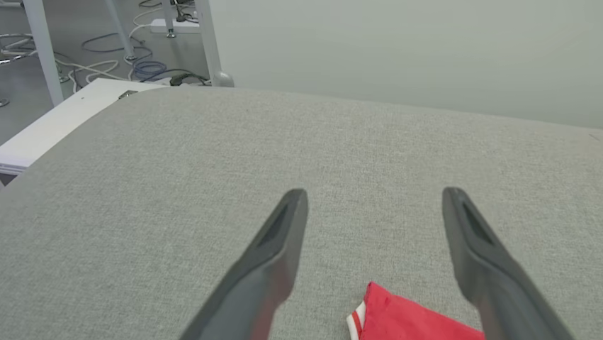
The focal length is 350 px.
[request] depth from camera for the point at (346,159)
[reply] 13.7 inches
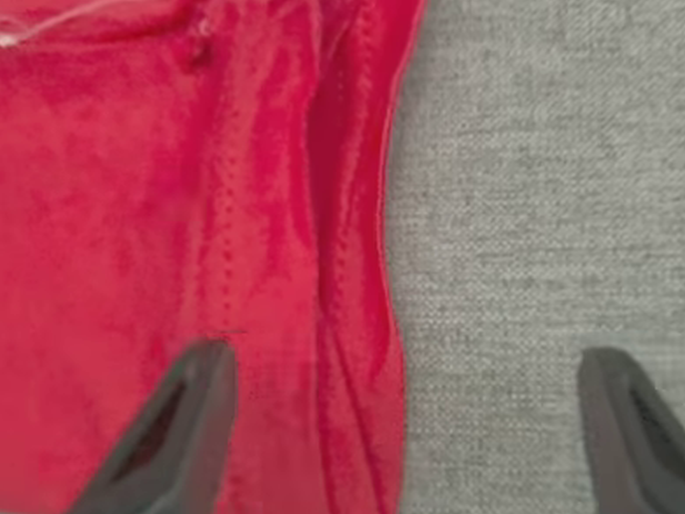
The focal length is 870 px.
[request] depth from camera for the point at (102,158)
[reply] 5.8 inches
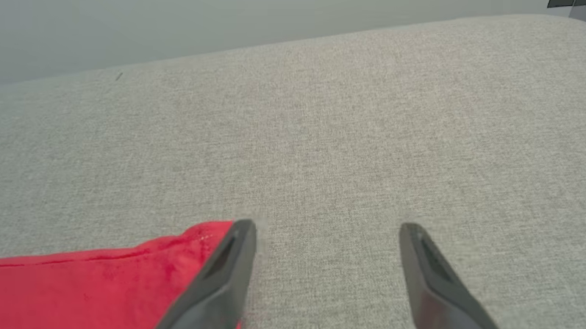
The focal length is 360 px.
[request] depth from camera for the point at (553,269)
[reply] 6.0 inches
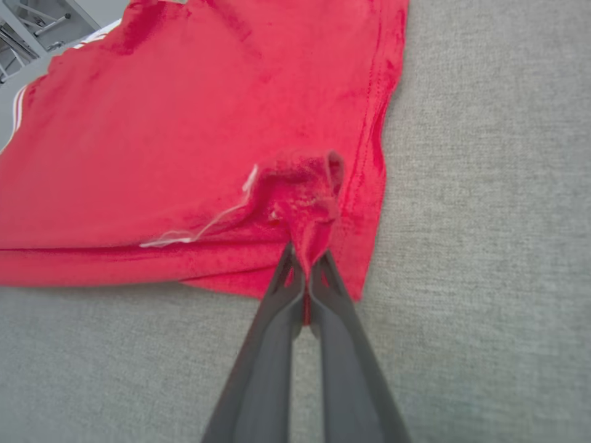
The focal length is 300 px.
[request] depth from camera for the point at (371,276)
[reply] 5.1 inches
